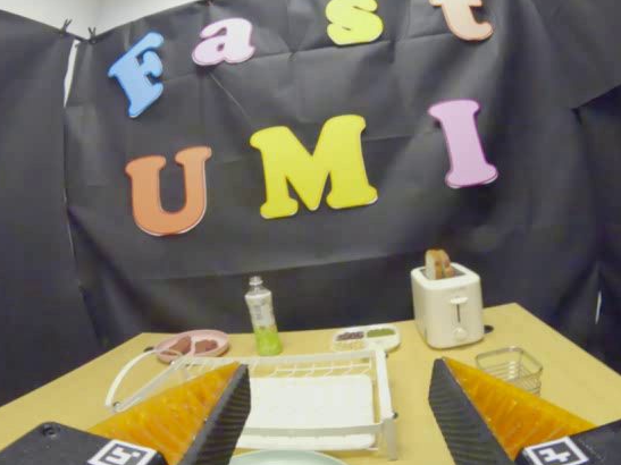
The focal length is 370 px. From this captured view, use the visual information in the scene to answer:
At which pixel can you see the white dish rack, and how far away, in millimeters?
(309, 396), 568 millimeters

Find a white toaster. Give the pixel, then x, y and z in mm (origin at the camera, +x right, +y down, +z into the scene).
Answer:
(446, 303), at (271, 166, 688)

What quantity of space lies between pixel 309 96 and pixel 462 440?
3.662 ft

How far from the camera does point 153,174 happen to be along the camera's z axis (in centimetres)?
111.6

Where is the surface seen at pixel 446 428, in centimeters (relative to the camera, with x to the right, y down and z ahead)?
(5.0, 8.8, 11.5)

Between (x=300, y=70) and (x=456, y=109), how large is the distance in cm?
51.3

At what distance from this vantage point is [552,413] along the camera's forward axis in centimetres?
8.1

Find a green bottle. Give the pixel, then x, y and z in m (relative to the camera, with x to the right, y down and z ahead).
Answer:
[261,319], at (-0.117, 0.233, 0.832)

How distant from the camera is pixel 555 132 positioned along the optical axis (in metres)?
0.93

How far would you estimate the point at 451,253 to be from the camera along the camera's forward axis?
1012 millimetres

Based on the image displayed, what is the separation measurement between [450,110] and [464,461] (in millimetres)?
1110

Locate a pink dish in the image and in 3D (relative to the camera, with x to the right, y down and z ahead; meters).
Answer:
(193, 346), at (-0.300, 0.330, 0.853)

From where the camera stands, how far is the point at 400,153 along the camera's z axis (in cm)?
102.8

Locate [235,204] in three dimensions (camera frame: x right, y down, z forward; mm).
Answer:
(-227, -95, 1088)

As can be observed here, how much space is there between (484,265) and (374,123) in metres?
0.59

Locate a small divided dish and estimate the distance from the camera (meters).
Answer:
(364, 337), 0.834 meters

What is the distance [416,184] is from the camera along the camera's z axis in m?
1.02

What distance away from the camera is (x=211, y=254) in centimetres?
109.5

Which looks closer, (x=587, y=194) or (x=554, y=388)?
(x=554, y=388)

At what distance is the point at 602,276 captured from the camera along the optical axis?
0.88 metres

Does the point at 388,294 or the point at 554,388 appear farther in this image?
the point at 388,294

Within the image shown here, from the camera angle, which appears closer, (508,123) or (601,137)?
(601,137)

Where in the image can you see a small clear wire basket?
[509,365]
